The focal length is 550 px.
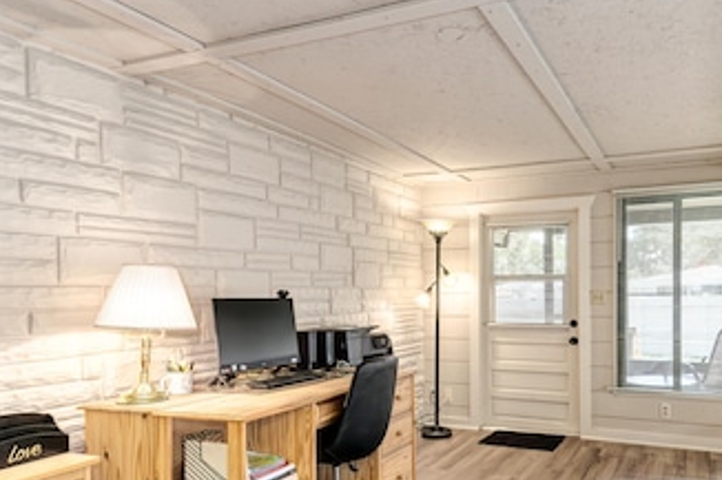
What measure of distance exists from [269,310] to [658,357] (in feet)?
10.4

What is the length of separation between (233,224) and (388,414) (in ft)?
4.63

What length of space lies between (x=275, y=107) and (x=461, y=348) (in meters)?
2.86

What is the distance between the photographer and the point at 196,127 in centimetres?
320

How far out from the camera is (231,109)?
131 inches

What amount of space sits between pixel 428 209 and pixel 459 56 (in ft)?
9.45

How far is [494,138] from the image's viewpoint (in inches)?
142

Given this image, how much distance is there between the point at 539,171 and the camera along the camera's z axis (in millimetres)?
4497

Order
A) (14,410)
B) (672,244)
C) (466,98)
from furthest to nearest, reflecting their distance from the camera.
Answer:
(672,244) → (466,98) → (14,410)

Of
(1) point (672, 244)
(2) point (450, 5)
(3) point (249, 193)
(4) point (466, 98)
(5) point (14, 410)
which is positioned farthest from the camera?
(1) point (672, 244)

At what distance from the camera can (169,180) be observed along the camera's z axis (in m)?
3.05

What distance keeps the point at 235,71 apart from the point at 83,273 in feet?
3.66

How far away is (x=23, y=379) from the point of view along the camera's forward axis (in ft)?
8.02

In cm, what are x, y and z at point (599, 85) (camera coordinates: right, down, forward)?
(120, -77, 263)

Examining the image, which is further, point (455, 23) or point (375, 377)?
point (375, 377)

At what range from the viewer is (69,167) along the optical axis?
2.67m

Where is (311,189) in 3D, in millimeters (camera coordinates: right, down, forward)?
(-278, -318, 3914)

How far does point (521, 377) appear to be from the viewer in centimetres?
476

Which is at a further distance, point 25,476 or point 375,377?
point 375,377

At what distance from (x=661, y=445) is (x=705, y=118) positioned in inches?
104

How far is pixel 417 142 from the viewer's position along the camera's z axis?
3.80 metres

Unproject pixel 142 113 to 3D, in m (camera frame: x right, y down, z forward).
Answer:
(-0.98, -0.57, 2.98)
